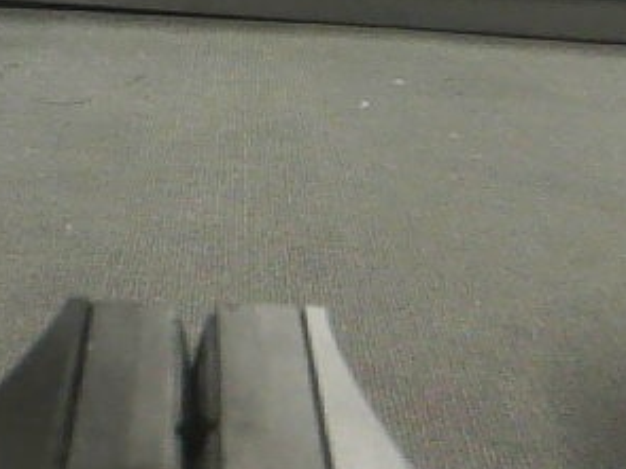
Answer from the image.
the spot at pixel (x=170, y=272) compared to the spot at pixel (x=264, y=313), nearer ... The spot at pixel (x=264, y=313).
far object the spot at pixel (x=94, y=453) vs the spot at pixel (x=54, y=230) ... The spot at pixel (x=54, y=230).
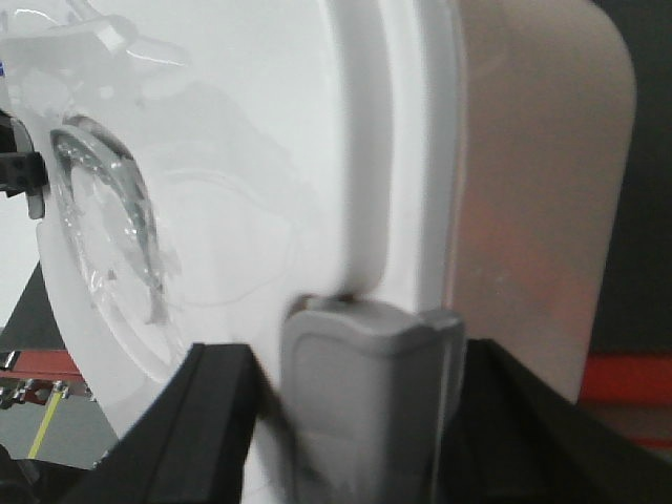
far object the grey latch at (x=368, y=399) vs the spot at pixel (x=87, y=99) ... The spot at pixel (x=87, y=99).
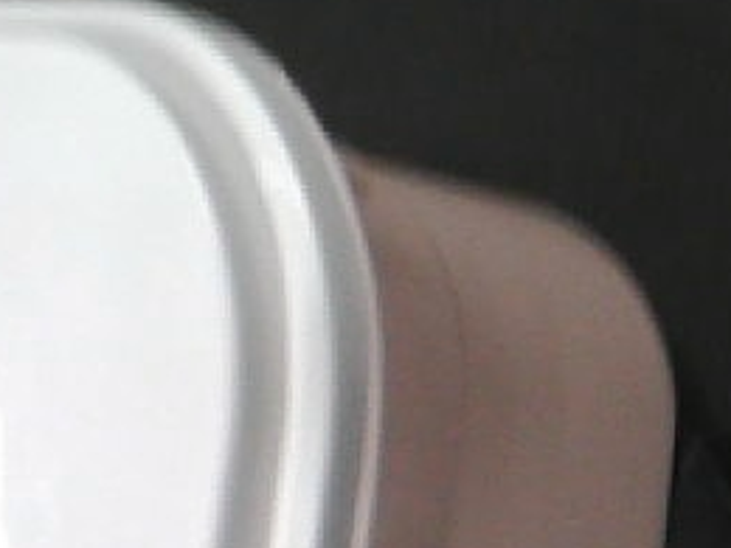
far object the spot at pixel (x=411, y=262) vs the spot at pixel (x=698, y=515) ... The spot at pixel (x=411, y=262).
